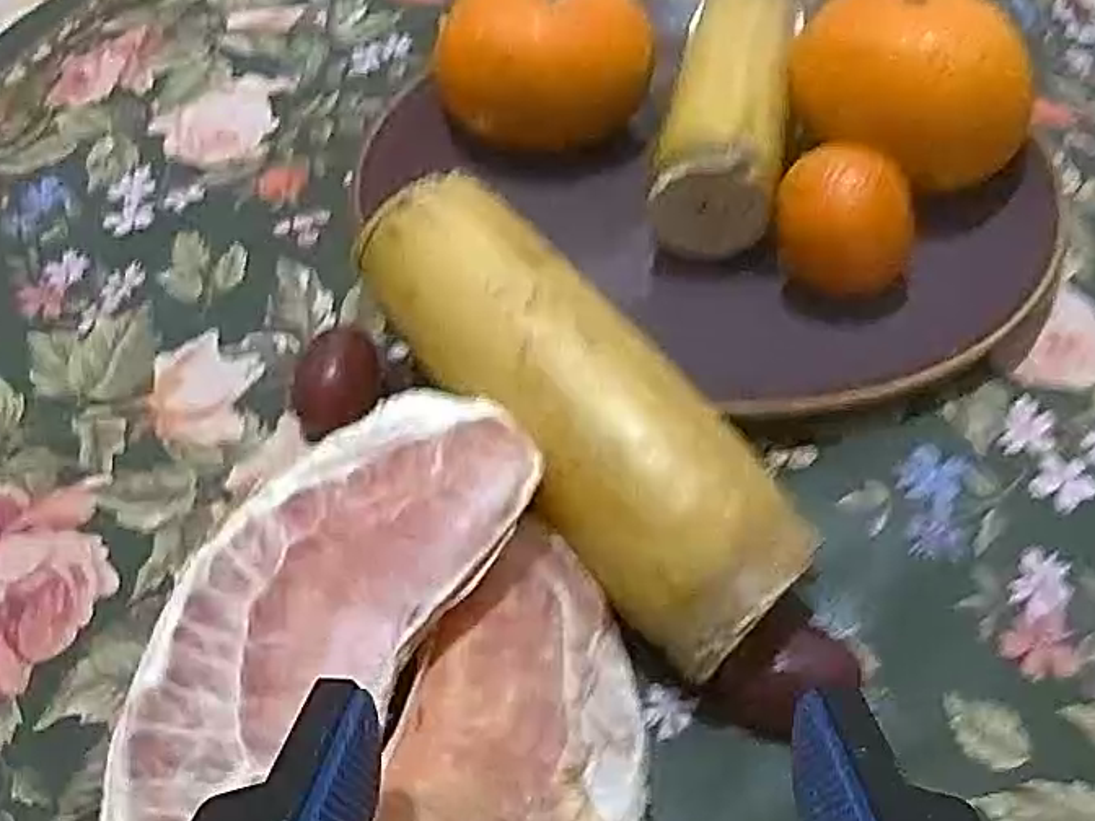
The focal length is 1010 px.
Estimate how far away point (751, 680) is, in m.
0.170
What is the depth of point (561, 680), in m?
0.158
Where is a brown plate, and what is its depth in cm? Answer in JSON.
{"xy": [756, 344], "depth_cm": 23.4}
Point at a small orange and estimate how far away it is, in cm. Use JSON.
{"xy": [838, 219], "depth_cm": 22.4}
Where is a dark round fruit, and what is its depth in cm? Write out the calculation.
Location: (341, 373)
Endpoints: (290, 401), (382, 355)
Size in pixels = √((382 − 290)² + (401 − 355)²) = 103 px
Actual size ≈ 2.3 cm
Distance = focal length × actual size ÷ size in pixels = 1010 × 2.3 ÷ 103 = 22.6 cm
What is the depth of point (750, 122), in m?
0.239
